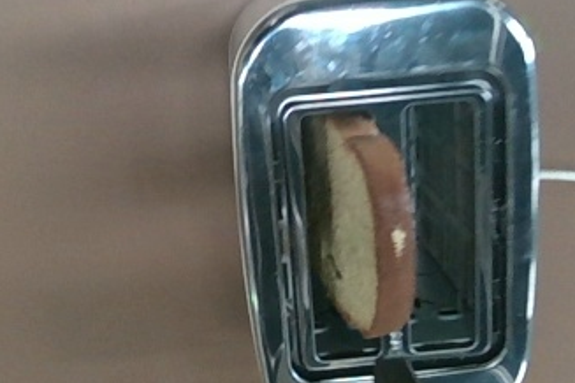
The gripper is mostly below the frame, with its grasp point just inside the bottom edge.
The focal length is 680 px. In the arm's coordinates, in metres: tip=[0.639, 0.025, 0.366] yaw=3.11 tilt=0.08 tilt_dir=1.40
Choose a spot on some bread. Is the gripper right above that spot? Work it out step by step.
Bread: pixel (359, 206)
Going straight down, the gripper lands at: (212, 109)
Error right in the image ≈ 0.072 m
Error up in the image ≈ -0.009 m
Image right, in the arm's axes = (cos(yaw), sin(yaw)) = (cos(3.11), sin(3.11)) = (-1.000, 0.032)
Image up, in the arm's axes = (-sin(yaw), cos(yaw)) = (-0.032, -1.000)
Move = error right * image right + error up * image up = 0.072 * (-1.000, 0.032) + (-0.009) * (-0.032, -1.000) = (-0.072, 0.011) m
Goal = tip + move = (0.639, 0.025) + (-0.072, 0.011) = (0.567, 0.036) m
Length of the move = sqrt((-0.072)^2 + 0.011^2) = 0.073 m
Lined up (within 0.02 m)? 0.073 >= 0.02, so no
